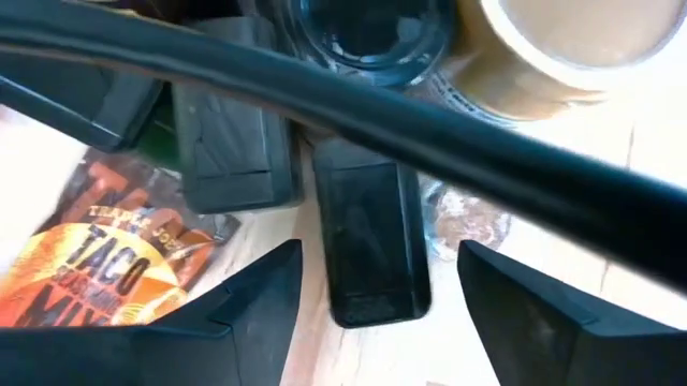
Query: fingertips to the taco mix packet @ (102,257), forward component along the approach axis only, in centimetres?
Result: Around 4.6 cm to go.
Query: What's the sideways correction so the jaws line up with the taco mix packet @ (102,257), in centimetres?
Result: It's 12.7 cm to the left.
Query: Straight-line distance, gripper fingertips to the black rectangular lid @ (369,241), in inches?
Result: It measures 0.4 in.
